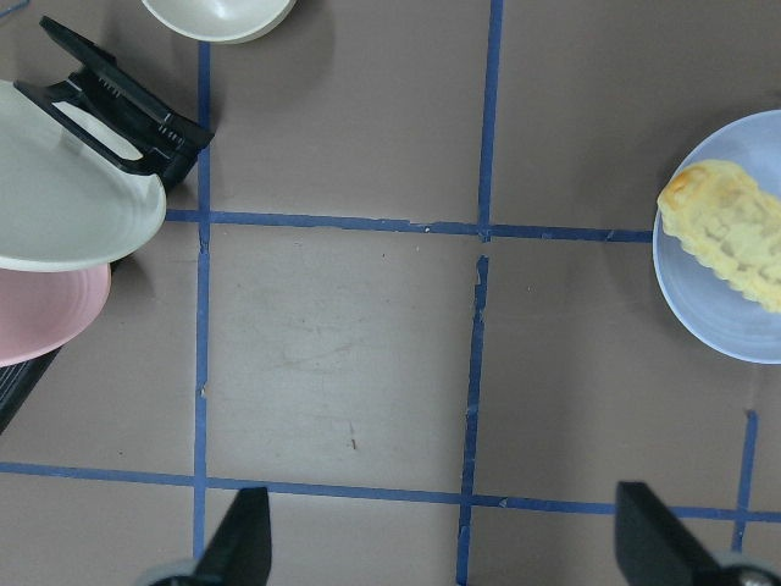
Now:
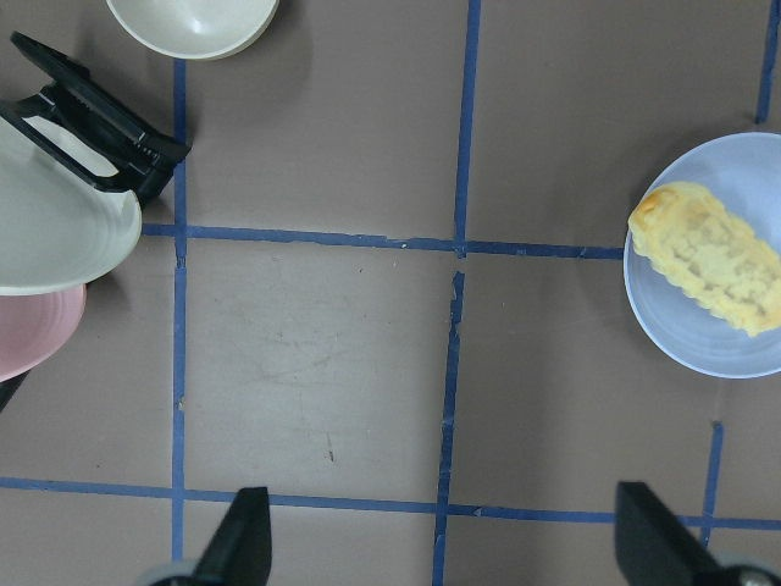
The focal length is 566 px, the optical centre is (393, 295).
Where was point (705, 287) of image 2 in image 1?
[738, 268]
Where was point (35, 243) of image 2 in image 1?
[62, 223]
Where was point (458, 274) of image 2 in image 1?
[482, 258]
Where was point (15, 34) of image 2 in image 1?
[44, 19]
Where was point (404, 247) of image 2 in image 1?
[427, 231]
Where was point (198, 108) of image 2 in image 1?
[222, 93]
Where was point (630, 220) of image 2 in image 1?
[659, 199]
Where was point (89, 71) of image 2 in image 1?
[116, 59]
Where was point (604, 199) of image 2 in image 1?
[632, 181]
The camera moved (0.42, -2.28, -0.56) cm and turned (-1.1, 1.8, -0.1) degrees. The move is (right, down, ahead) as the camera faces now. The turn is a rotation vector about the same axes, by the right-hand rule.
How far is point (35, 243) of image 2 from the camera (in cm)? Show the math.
Same point in image 1: (62, 223)
Lens distortion: small
With the camera's turn undone = (62, 223) rotated by (1.1, -1.8, 0.1) degrees = (37, 210)
Shift in y = 210 - 243 = -33 px
Pixels from centre = 210 - 295 = -85 px
Depth = (focal length * move down - pixels from centre * move ahead) / shift = (566 * (-2.28) - (-85) * (-0.56)) / (-33) = (-1290.48 - 47.6) / (-33) = -1338.08 / (-33) = 40.5 cm
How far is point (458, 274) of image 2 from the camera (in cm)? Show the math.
Same point in image 1: (482, 258)
Lens distortion: small
With the camera's turn undone = (482, 258) rotated by (1.1, -1.8, 0.1) degrees = (464, 247)
Shift in y = 247 - 274 = -27 px
Pixels from centre = 247 - 295 = -48 px
Depth = (focal length * move down - pixels from centre * move ahead) / shift = (566 * (-2.28) - (-48) * (-0.56)) / (-27) = (-1290.48 - 26.88) / (-27) = -1317.36 / (-27) = 48.8 cm
